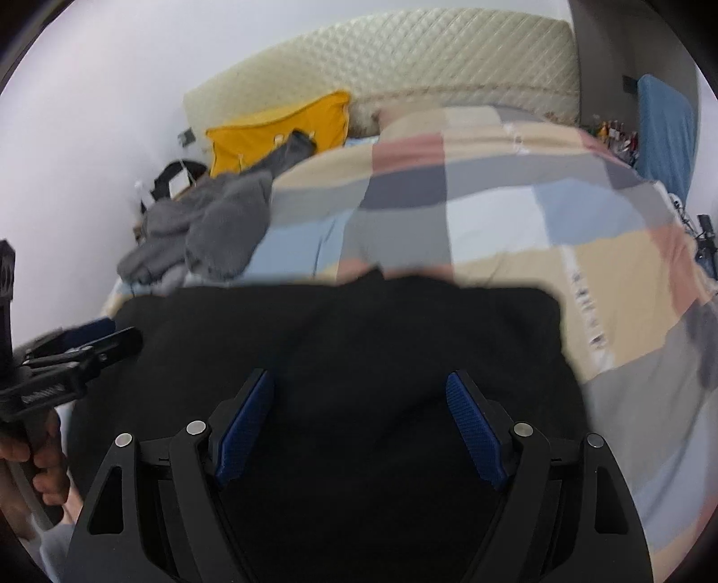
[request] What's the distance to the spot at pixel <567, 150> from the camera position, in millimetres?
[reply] 456 mm
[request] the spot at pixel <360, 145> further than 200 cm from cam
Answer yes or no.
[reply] No
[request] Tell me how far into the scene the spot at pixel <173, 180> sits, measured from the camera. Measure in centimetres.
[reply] 108.0 cm
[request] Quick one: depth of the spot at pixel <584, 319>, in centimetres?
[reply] 24.6 cm
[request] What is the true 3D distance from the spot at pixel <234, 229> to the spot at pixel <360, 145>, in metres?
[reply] 0.370 m
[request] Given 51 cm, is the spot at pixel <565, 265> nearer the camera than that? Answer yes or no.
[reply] Yes
